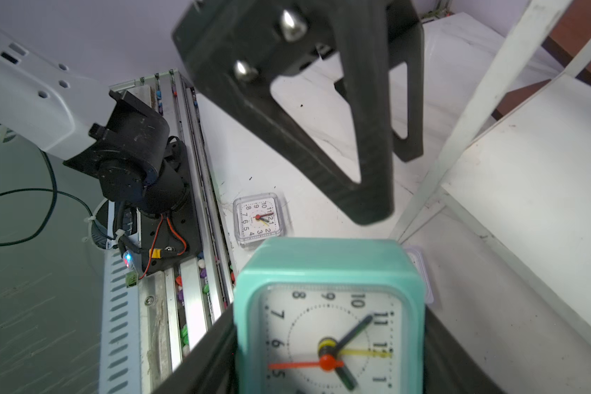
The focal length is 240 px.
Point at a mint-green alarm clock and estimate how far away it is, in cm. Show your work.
Position in the image: (328, 305)
Edges: (234, 315), (424, 315)
Size in the image = 424 - 234 = 190 px
Actual size ≈ 5.8 cm
Depth = focal length × actual size / size in the image = 240 × 5.8 / 190 = 7.3 cm
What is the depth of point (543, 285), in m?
0.14
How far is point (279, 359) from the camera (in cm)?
7.5
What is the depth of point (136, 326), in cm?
27.3
